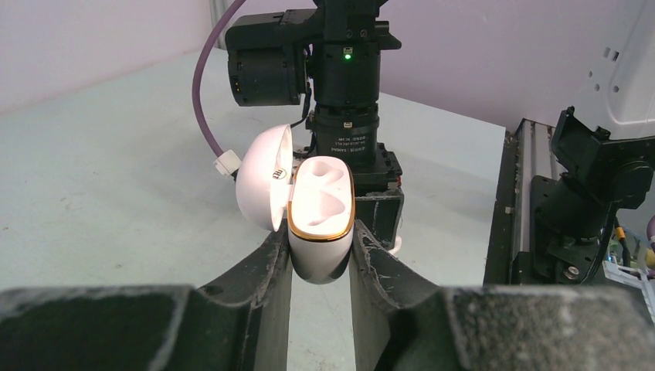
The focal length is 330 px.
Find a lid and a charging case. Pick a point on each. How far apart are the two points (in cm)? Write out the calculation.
Lid: pixel (266, 164), depth ≈ 10.4 cm
Charging case: pixel (314, 196), depth ≈ 11.7 cm
Difference across the image ≈ 1.8 cm
Depth difference = 11.7 − 10.4 = 1.3 cm
Straight-line distance = √(difference across the image² + depth difference²) = √(1.8² + 1.3²) = 2.2 cm
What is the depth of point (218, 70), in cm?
71.0
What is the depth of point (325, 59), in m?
0.258
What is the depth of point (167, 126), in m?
0.517
